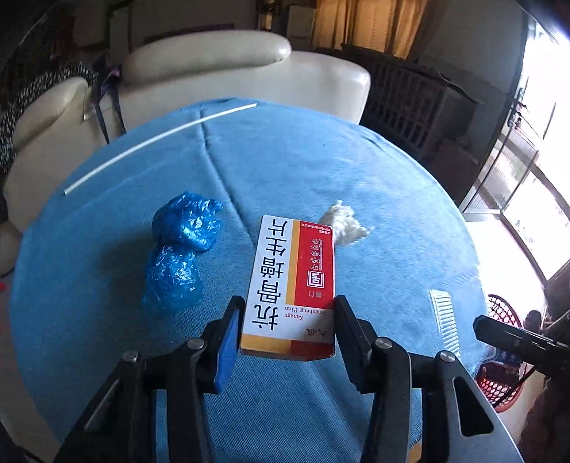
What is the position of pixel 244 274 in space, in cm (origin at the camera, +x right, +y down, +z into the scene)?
(-4.2, 4.4, 22.5)

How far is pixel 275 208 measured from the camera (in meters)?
0.296

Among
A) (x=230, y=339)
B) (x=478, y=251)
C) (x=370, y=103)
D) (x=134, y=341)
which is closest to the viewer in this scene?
(x=230, y=339)

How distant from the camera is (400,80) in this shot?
58.39 inches

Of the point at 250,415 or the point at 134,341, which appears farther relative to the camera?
the point at 134,341

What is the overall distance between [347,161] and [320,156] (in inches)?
2.11

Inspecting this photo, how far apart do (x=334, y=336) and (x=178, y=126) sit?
0.572 metres

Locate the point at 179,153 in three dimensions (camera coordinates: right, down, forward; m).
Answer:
(-0.205, -0.154, 0.383)

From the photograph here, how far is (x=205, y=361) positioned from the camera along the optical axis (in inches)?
2.74

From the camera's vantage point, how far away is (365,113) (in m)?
2.065

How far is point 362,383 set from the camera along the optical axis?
62 millimetres

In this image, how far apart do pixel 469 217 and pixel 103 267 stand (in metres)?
1.963

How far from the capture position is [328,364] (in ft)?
0.557

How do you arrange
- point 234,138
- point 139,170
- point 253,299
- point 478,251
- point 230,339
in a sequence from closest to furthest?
point 230,339, point 253,299, point 478,251, point 139,170, point 234,138

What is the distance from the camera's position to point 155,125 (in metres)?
0.488

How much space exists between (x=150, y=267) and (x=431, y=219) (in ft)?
1.317

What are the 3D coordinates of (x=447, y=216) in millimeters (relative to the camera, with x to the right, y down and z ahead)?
(299, -31, 333)

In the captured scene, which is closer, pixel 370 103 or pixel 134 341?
pixel 134 341

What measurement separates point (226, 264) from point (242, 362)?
4.09 inches

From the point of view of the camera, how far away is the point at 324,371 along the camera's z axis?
0.165 m

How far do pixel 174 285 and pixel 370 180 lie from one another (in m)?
0.344

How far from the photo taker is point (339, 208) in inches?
9.43

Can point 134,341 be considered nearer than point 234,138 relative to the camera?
Yes
